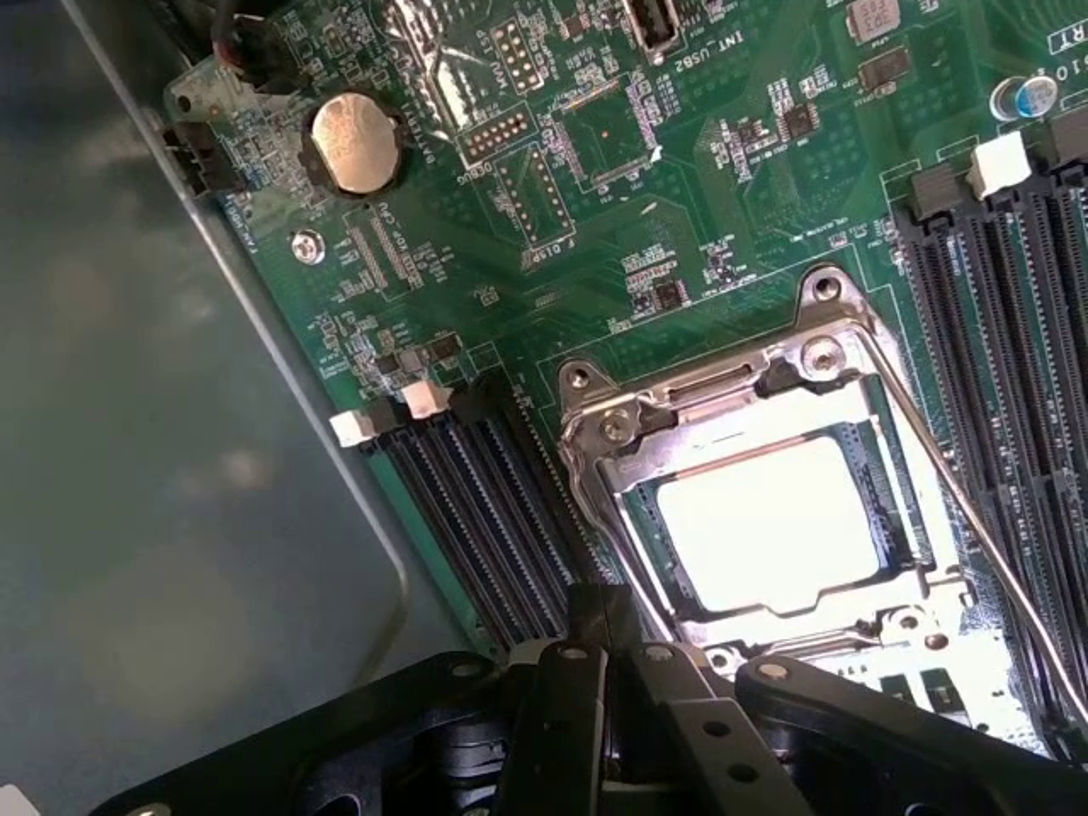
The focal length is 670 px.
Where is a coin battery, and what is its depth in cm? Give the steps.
Location: (356, 141)
Edges: (335, 96), (381, 187)
Span in the image = sqrt((381 - 335)**2 + (187 - 96)**2) = 102 px
Real span ~ 2.0 cm
Depth = focal length * real span / span in the image = 670 * 2.0 / 102 = 13.1 cm
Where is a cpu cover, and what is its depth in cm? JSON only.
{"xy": [731, 395], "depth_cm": 14.3}
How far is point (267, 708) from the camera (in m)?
0.13
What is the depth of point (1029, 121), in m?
0.12
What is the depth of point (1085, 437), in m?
0.14
